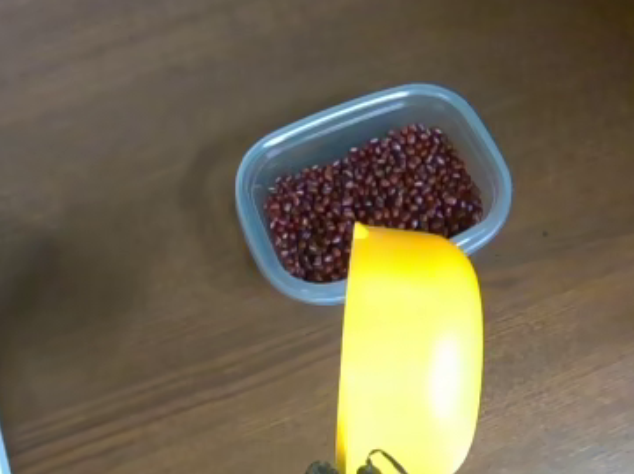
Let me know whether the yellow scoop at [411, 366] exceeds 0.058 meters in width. No.
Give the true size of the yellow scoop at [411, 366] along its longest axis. Somewhere around 0.045 meters.
